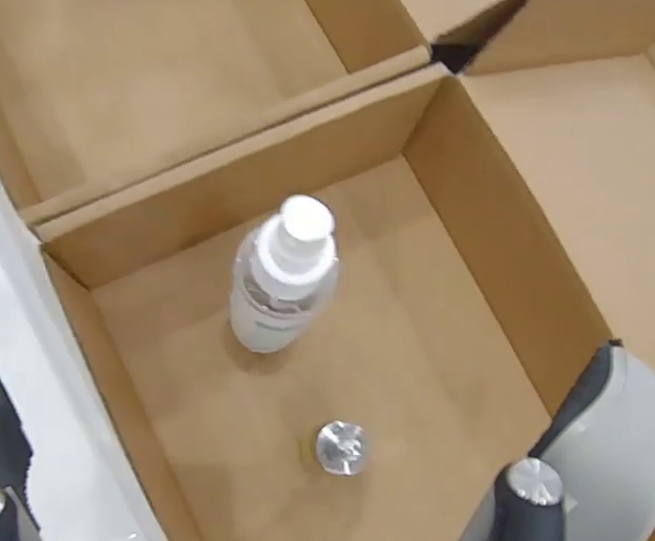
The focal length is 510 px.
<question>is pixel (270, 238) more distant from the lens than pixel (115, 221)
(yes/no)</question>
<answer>No.</answer>
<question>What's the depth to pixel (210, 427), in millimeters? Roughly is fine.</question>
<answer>250</answer>
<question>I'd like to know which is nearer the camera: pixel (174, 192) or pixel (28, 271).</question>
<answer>pixel (28, 271)</answer>
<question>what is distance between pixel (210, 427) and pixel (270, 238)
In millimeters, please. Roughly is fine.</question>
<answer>132</answer>
